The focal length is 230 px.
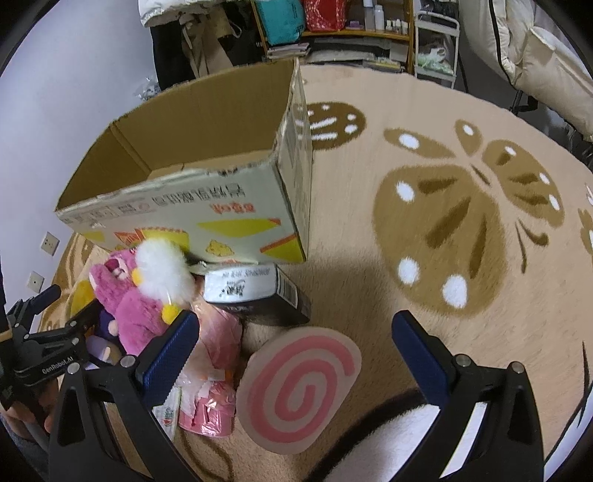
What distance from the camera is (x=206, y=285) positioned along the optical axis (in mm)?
123

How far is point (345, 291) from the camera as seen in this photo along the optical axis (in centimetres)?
16.9

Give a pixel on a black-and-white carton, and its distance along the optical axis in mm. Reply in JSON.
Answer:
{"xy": [256, 293], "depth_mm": 110}

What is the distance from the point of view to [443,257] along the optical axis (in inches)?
6.49

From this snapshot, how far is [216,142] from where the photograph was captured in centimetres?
23.8

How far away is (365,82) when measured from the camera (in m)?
0.320

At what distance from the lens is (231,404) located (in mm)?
132

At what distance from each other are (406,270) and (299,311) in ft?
0.305

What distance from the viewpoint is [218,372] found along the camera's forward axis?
138 millimetres

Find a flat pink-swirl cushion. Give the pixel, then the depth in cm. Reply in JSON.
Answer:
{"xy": [300, 389], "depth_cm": 10.0}

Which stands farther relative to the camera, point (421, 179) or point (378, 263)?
point (421, 179)

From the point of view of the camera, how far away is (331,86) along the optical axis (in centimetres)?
31.7

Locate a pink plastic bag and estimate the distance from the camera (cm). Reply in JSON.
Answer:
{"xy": [215, 367], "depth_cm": 13.9}

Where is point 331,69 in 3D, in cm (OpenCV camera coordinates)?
(7.4, -37.1, 37.0)

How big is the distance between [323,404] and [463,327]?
125 millimetres

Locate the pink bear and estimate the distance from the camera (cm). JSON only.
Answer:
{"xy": [130, 308], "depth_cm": 12.9}

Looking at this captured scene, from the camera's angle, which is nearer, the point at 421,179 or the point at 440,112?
the point at 421,179

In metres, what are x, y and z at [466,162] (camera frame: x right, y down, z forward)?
(0.203, -0.100, 0.202)

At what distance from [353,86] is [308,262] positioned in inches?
12.78

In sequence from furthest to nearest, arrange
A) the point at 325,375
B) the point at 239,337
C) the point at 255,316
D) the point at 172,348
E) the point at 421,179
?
1. the point at 421,179
2. the point at 239,337
3. the point at 255,316
4. the point at 325,375
5. the point at 172,348

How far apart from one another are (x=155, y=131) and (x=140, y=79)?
108.8 cm
